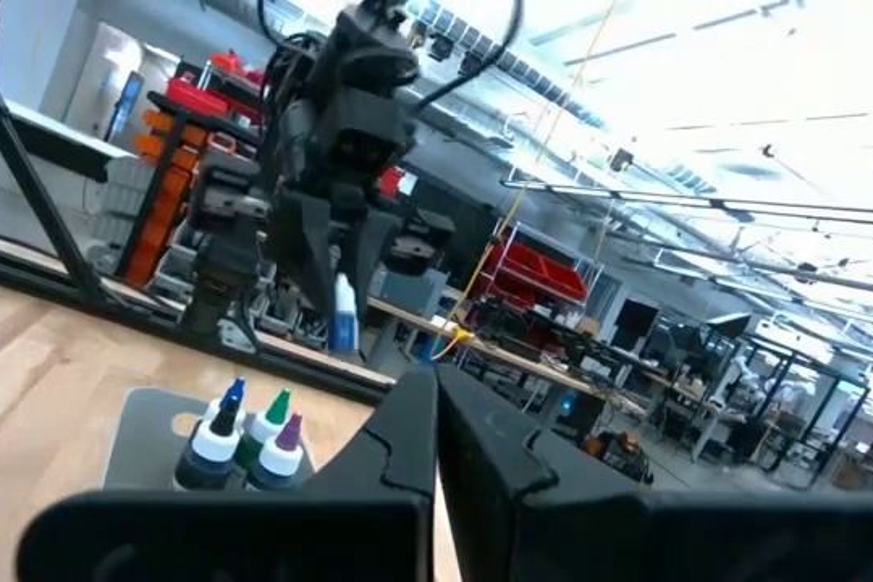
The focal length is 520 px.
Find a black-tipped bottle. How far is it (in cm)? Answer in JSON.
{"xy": [206, 466], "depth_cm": 33.3}
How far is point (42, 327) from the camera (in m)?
0.591
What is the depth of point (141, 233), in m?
2.469
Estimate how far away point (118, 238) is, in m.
2.557
